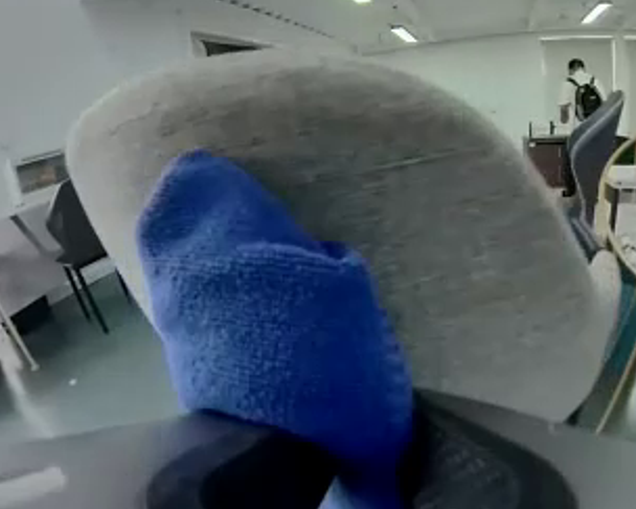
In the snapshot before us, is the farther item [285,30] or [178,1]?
[285,30]

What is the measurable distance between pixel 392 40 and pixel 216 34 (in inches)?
121.91

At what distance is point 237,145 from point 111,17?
3.575m

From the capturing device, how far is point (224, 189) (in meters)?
0.087

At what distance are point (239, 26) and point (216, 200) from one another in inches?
181.83

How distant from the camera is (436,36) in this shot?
4.409 m

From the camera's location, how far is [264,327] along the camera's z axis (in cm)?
7.7

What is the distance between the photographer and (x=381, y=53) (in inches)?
191.80

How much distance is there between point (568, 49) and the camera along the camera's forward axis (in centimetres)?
367.1

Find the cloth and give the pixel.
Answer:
[279,323]

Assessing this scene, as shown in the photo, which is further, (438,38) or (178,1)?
(438,38)

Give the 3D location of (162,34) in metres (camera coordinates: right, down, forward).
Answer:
(-1.683, -2.217, 2.745)

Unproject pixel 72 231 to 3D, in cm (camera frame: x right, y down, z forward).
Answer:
(-117.9, -9.4, 135.3)

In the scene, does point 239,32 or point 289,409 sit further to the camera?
point 239,32

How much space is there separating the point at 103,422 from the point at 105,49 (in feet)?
9.802

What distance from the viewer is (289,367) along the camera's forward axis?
7.7 centimetres

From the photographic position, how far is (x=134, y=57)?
2.583m

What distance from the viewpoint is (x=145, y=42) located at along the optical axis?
103.20 inches
